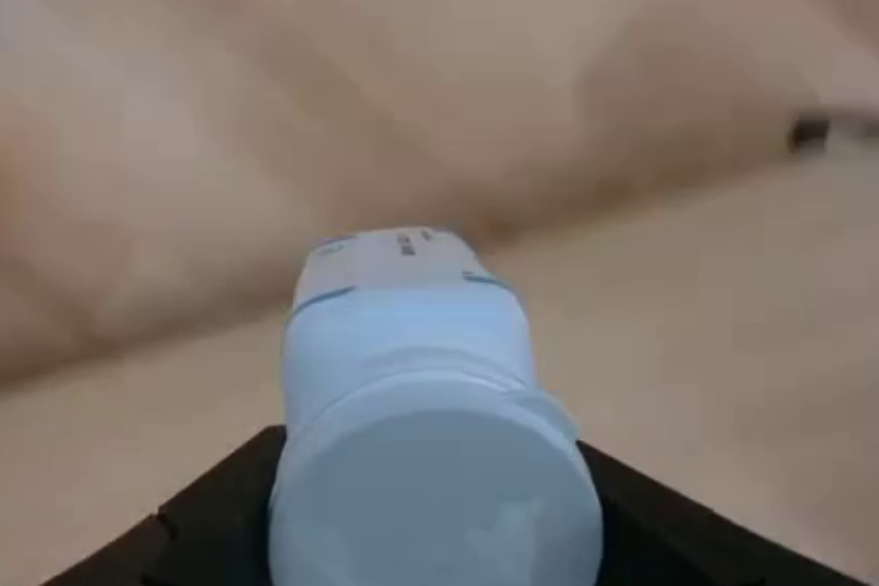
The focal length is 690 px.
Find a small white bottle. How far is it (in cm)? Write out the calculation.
Position in the image: (437, 528)
Opposite edges: (283, 457), (580, 457)
Size in the image = 580 − 283 = 297 px
Real size ≈ 3.4 cm
Depth = focal length × real size / size in the image = 690 × 3.4 / 297 = 7.9 cm
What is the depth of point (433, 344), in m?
0.092
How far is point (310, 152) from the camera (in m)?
0.243
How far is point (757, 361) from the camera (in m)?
0.229
